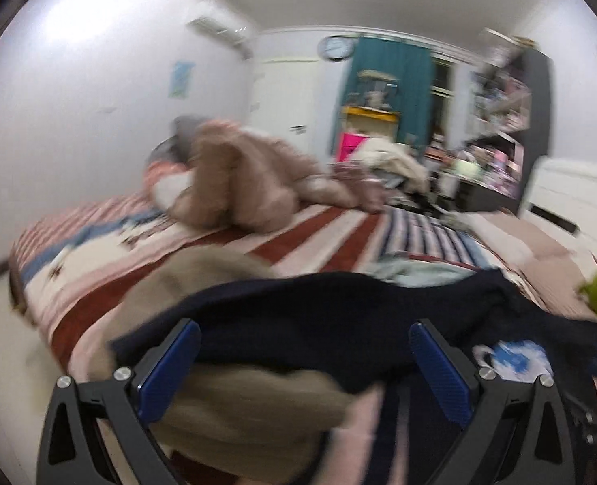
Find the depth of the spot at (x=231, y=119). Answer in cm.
The spot at (x=231, y=119) sits about 294.5 cm away.
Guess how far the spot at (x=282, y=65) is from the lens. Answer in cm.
That's 282.6 cm.
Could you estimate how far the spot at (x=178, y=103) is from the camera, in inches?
Roughly 81.3 in from the viewpoint.
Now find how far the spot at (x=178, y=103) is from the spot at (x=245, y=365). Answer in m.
Straight line: 2.729 m.
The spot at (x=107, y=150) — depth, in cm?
150.6 cm.
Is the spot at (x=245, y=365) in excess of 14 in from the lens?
No
